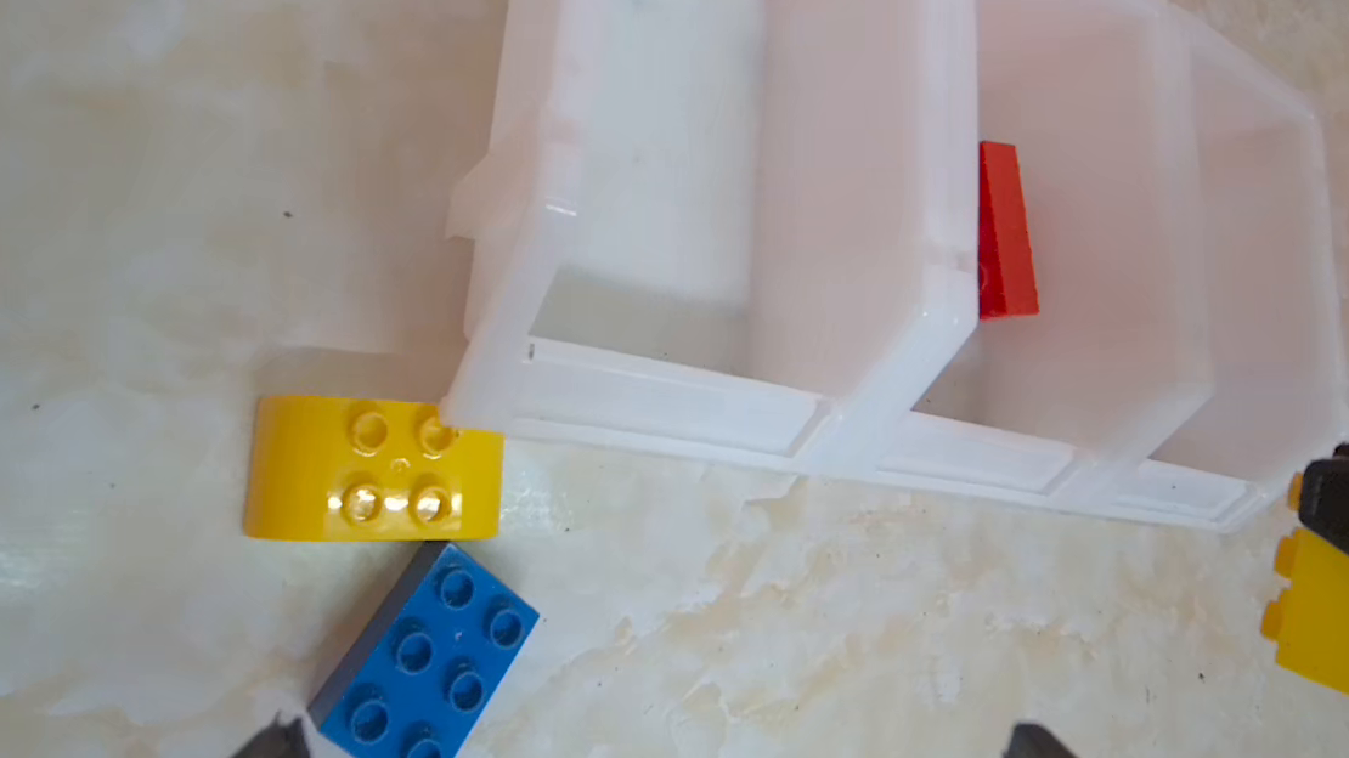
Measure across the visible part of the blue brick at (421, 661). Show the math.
True size: about 3.5 cm
Edge pixels: (367, 624), (485, 706)
Apparent size = sqrt((485 - 367)^2 + (706 - 624)^2) = 144 px
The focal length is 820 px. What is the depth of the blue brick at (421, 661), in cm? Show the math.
Depth = focal length * true size / apparent size = 820 * 3.5 / 144 = 19.9 cm
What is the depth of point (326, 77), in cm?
22.7
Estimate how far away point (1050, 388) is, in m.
0.315
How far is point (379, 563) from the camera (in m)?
0.214
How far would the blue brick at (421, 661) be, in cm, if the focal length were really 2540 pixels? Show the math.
Depth = focal length * true size / apparent size = 2540 * 3.5 / 144 = 61.7 cm
